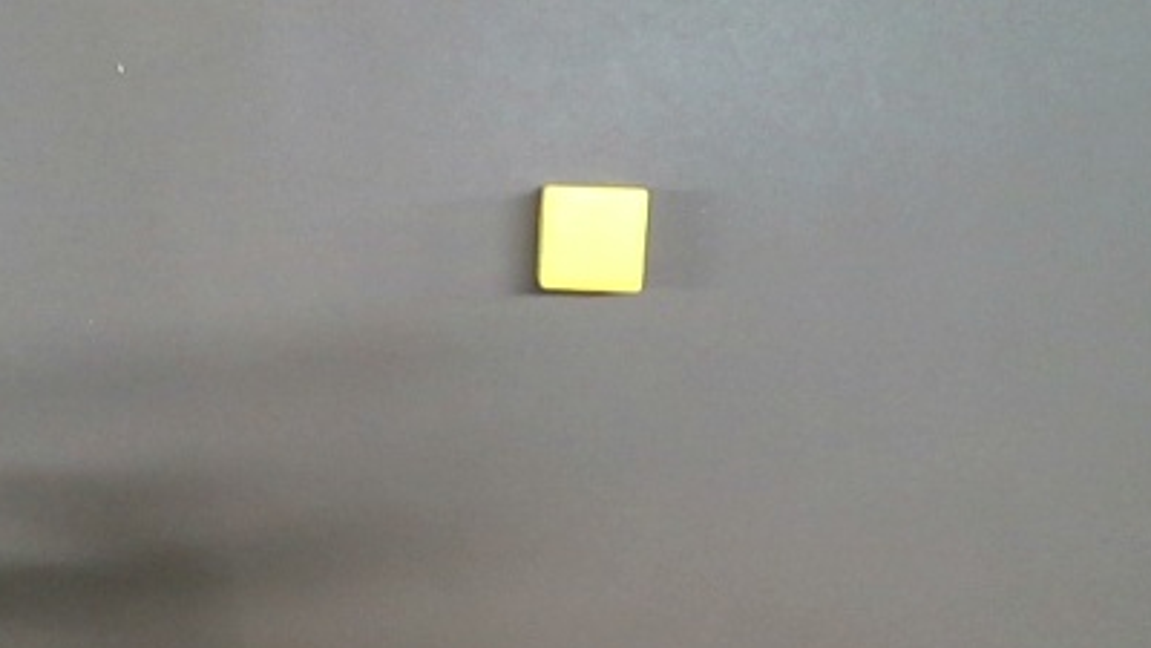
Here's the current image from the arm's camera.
Give your best guess for how wide the yellow block located at column 597, row 226 is. Measure in centimetres. Number only.
5
What is the depth value of the yellow block located at column 597, row 226? Measure in centimetres. Number only.
54
